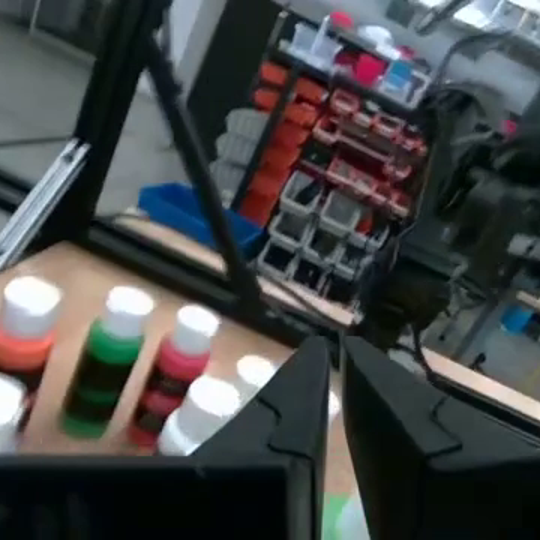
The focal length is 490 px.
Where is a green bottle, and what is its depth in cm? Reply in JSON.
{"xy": [117, 332], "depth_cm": 28.4}
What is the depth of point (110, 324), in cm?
28.3
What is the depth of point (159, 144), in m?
4.365
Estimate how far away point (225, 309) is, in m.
0.529
